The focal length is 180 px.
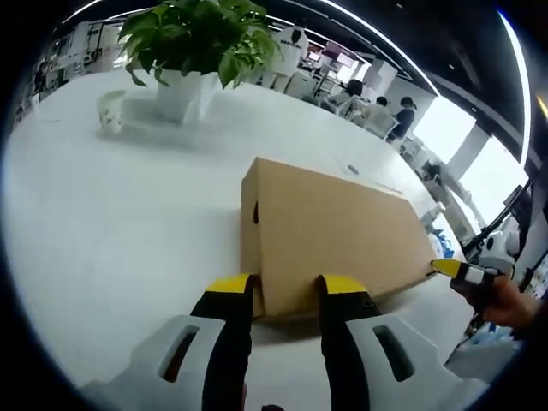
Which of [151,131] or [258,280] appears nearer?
[258,280]

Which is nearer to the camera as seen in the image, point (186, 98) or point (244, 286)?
point (244, 286)

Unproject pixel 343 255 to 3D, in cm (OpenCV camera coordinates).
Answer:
(5.2, 4.7, 13.9)

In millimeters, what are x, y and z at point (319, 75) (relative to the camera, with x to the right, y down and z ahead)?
(725, -2331, 2820)

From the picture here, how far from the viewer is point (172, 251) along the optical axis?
0.571ft

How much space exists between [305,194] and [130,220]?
0.707ft

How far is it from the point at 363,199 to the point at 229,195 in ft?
0.609

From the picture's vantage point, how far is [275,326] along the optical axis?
15.9 cm

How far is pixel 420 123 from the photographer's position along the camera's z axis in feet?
13.058

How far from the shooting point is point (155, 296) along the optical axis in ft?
0.433

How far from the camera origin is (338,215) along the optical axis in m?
0.164

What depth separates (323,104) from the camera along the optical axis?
2544mm

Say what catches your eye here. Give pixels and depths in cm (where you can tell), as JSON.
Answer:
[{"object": "potted plant", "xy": [193, 51]}, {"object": "closed cardboard shoe box", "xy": [330, 231], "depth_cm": 14.8}]

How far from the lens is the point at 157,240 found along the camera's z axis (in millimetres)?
174

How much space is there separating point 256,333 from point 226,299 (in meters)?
0.112

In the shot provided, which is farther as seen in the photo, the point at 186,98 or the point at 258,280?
the point at 186,98

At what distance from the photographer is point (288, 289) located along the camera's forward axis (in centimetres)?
10.6

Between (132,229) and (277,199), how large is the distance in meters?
0.184
